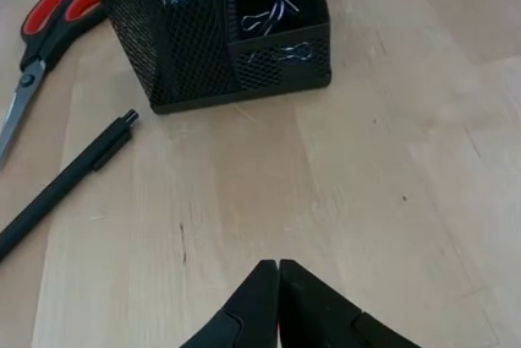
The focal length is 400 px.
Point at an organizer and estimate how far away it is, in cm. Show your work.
Position in the image: (206, 64)
Opposite edges: (125, 50), (329, 50)
Size in pixels = 329 − 125 = 204 px
Physical size ≈ 10.4 cm
Distance = focal length × physical size ÷ size in pixels = 400 × 10.4 ÷ 204 = 20.4 cm
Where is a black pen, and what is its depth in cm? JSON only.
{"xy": [108, 143], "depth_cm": 22.5}
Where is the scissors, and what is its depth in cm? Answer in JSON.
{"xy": [70, 11], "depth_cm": 30.7}
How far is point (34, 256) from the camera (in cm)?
19.9
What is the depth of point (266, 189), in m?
0.190
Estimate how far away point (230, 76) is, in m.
0.213
